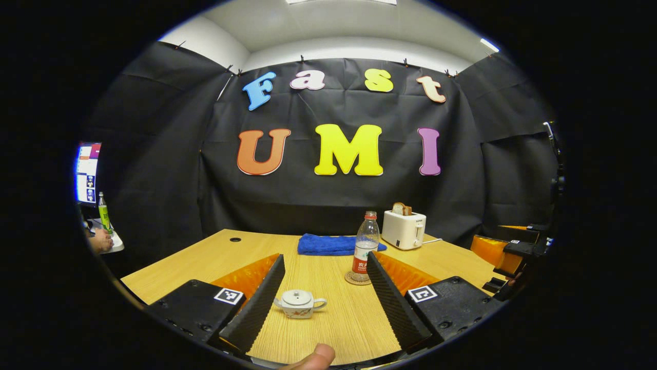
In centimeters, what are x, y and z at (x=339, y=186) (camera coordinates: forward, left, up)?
(77.6, -5.7, 0.7)

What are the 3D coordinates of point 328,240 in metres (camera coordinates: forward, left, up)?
(0.629, -0.005, -0.238)

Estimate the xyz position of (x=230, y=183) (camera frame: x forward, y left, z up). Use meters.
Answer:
(0.775, 0.521, 0.027)

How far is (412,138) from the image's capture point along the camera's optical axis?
2.464 feet

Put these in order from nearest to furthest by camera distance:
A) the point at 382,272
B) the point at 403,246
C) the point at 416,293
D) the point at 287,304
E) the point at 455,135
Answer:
the point at 416,293 < the point at 382,272 < the point at 287,304 < the point at 403,246 < the point at 455,135

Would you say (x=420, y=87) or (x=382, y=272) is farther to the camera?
(x=420, y=87)

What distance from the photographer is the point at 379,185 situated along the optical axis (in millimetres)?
769

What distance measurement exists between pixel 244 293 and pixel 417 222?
0.611 metres

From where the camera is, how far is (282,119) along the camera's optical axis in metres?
0.815

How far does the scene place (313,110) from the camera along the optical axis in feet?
2.628

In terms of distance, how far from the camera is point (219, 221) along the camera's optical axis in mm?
793

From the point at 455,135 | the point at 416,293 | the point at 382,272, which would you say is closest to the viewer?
the point at 416,293

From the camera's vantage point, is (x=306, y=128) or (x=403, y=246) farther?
(x=306, y=128)

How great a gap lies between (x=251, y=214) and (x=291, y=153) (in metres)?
0.408

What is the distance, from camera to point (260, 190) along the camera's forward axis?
77.7 centimetres

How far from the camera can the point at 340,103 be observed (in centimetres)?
79.4

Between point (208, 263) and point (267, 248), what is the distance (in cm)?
25.2

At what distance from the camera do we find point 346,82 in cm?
80.0

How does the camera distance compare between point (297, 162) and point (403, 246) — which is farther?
point (297, 162)

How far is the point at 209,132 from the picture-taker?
0.768 meters

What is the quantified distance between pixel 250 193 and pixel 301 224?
12.43 inches

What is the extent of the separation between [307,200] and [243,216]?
36.5 centimetres

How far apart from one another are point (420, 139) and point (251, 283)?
0.927m
